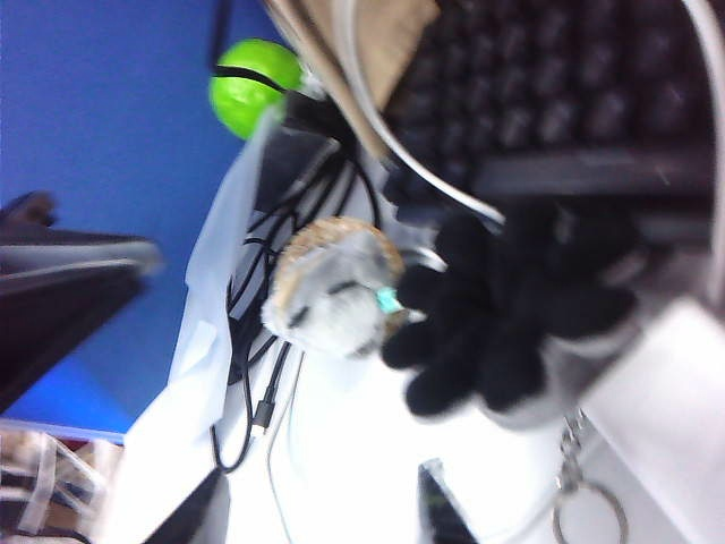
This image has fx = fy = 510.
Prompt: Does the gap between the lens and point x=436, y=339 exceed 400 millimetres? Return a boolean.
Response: False

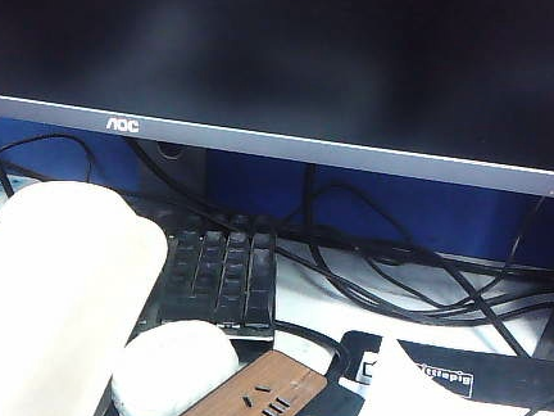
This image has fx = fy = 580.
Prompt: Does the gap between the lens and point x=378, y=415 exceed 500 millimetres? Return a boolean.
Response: False

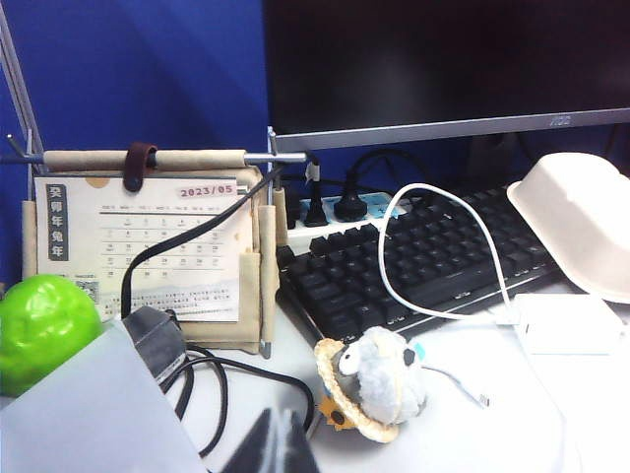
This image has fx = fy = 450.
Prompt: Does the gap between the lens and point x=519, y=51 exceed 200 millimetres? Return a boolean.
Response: True

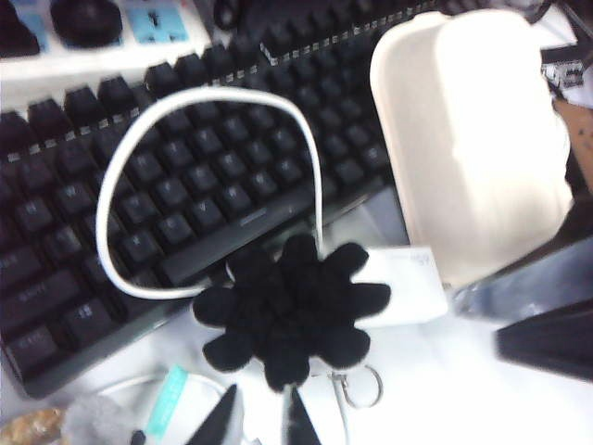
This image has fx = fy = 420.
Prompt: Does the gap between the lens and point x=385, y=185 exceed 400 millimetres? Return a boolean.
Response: False

